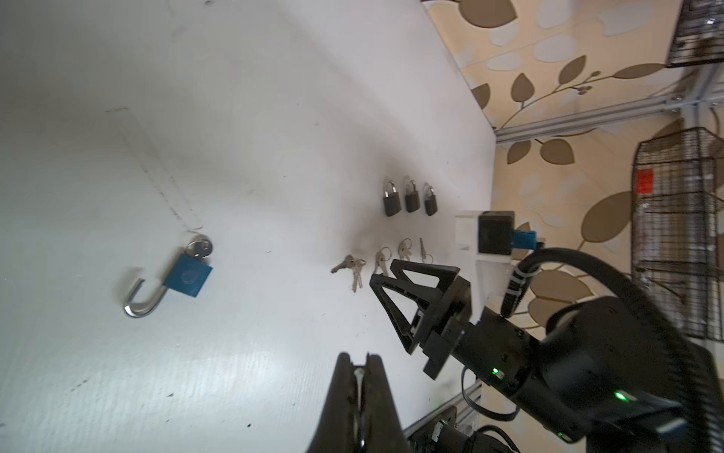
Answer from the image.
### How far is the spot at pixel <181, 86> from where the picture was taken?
around 196 mm

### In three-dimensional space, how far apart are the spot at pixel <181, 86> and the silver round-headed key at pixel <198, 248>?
around 119 mm

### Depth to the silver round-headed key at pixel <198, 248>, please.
around 203 mm

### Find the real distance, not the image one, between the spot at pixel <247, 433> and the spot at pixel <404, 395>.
around 289 mm

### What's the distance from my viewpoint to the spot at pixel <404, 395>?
around 441 mm

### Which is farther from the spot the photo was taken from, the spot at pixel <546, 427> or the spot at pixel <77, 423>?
the spot at pixel <546, 427>

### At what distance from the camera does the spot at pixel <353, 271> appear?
around 341 mm

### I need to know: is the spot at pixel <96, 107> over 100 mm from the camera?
yes

